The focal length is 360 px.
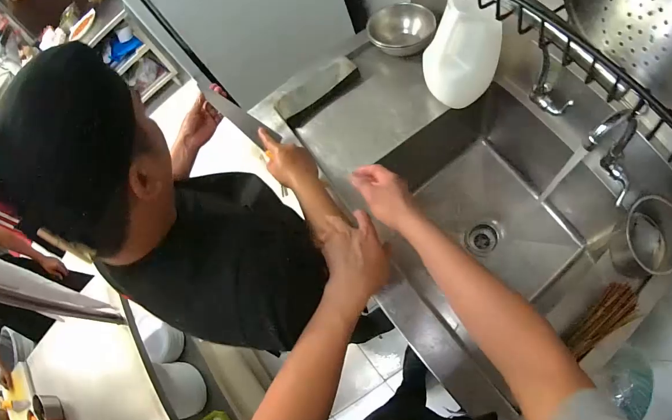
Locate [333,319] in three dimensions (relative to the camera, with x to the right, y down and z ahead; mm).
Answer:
(-5, 131, 413)

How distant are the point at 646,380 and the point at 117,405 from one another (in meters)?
1.39

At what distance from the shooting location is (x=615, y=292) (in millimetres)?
507

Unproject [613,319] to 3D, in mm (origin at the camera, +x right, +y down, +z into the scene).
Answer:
(498, 210, 481)

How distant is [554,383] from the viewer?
0.26m

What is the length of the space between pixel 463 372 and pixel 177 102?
198.0cm

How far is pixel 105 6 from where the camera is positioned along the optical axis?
1600 millimetres

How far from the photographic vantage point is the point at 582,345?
1.585ft

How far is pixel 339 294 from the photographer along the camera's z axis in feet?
1.42

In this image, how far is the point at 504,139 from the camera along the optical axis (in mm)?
915

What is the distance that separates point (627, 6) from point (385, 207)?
1.320 ft

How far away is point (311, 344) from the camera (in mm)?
400

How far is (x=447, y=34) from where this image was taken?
0.58 metres

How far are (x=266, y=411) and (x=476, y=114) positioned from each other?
0.91 metres

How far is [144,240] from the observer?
1.181 feet

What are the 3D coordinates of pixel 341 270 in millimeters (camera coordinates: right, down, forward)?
(6, 77, 457)
